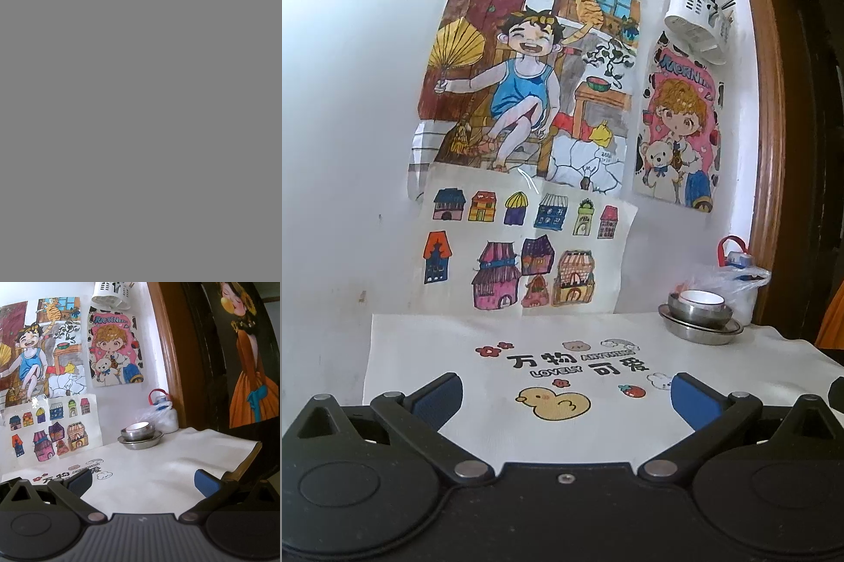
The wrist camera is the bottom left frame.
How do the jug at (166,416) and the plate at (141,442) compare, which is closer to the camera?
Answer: Should be the plate.
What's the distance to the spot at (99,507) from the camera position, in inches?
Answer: I'd estimate 9.8 inches.
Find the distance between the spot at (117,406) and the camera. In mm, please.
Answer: It's 679 millimetres away.
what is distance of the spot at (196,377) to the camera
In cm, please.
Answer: The spot at (196,377) sits about 74.3 centimetres away.
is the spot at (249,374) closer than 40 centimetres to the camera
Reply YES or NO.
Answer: NO.
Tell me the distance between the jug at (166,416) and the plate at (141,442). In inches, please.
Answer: Approximately 7.7 inches.
